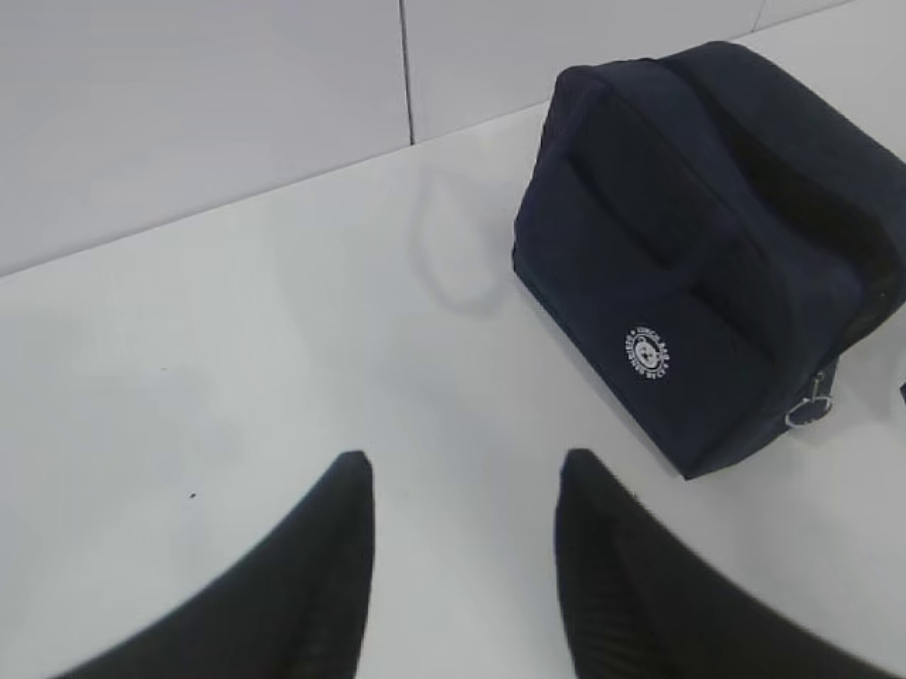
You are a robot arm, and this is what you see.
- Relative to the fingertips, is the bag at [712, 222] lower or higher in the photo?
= higher
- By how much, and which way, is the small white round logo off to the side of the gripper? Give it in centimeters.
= 11.5 to the right
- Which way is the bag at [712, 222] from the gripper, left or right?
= right
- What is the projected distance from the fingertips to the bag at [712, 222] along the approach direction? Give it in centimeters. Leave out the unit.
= 23.9
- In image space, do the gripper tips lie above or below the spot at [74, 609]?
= above
